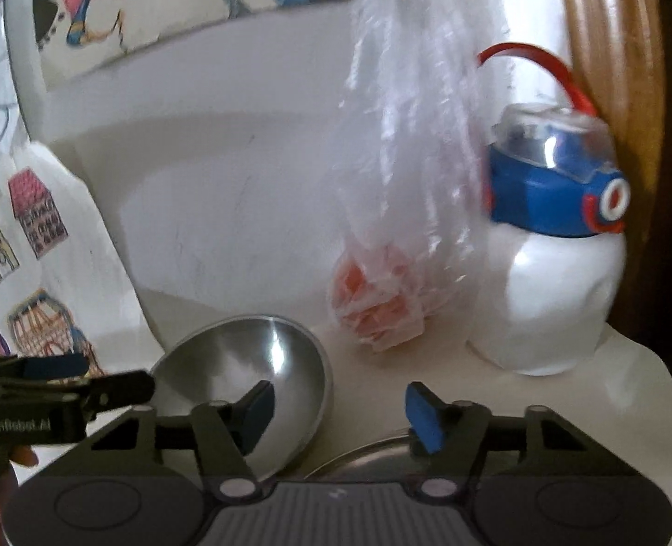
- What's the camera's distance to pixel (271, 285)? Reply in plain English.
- It's roughly 25.8 cm from the lens.
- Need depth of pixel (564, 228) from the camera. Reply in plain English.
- The depth is 13.9 cm.
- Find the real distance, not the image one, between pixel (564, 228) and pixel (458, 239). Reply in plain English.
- That's roughly 5.8 cm.
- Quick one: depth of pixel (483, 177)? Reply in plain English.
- 13.1 cm, roughly.
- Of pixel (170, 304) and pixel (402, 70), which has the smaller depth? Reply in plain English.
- Pixel (402, 70) is in front.
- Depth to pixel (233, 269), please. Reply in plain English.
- Depth: 24.3 cm.
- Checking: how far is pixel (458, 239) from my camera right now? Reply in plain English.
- Roughly 14.4 cm from the viewpoint.
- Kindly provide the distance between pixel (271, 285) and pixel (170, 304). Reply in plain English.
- Somewhere around 8.0 cm.
